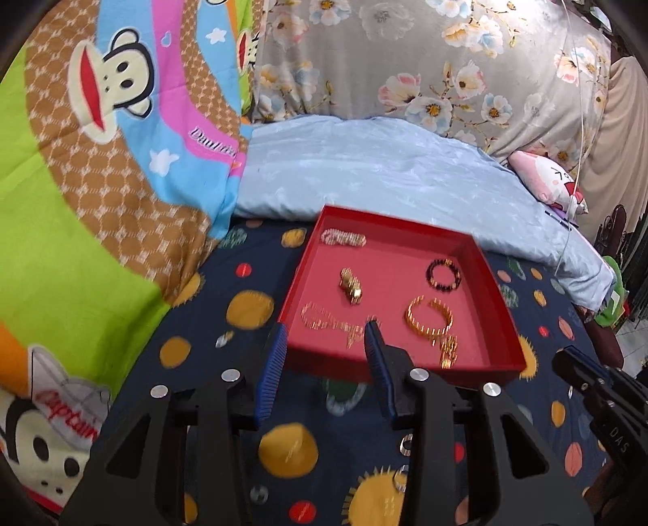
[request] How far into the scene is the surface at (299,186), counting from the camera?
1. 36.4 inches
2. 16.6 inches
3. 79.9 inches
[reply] 2. 16.6 inches
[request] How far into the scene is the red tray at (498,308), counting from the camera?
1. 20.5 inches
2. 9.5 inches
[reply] 2. 9.5 inches
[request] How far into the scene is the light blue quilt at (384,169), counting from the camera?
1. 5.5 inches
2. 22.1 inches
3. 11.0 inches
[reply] 2. 22.1 inches
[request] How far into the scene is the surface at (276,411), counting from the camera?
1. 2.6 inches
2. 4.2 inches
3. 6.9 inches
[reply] 3. 6.9 inches
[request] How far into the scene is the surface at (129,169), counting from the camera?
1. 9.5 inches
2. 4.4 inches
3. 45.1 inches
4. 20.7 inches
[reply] 1. 9.5 inches
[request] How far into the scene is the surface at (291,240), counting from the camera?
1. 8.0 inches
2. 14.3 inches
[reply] 2. 14.3 inches
